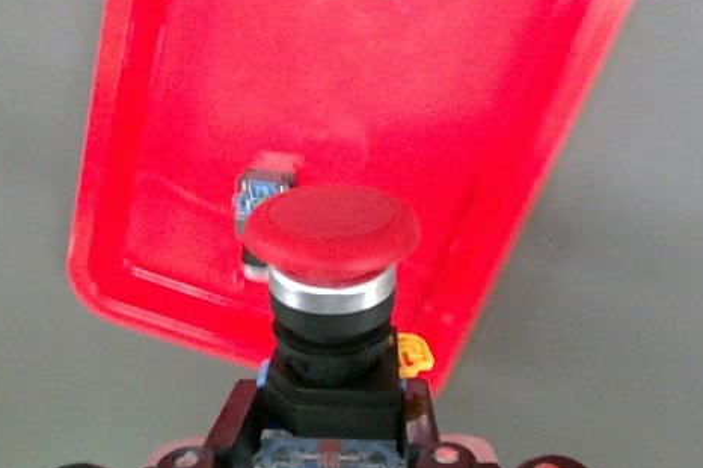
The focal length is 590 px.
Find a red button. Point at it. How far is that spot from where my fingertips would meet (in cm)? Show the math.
Where the fingertips would meet: at (333, 437), depth ≈ 16.4 cm
Red button: at (332, 236), depth ≈ 12.8 cm
Forward = object depth − fingertip depth = 12.8 − 16.4 = -3.6 cm
Right of the fingertips ≈ 0.2 cm
Down from the fingertips ≈ -5.8 cm
Distance = √(forward² + right² + down²) = √((-3.6)² + 0.2² + (-5.8)²) = 6.8 cm
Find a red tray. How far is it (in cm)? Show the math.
Position in the image: (392, 20)
Edge pixels: (96, 68), (563, 139)
Size in the image = √((563 − 96)² + (139 − 68)²) = 472 px
True size ≈ 27.3 cm
Distance = focal length × true size / size in the image = 590 × 27.3 / 472 = 34.1 cm
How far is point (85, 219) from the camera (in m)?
0.376
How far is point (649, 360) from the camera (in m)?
0.422
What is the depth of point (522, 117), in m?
0.353
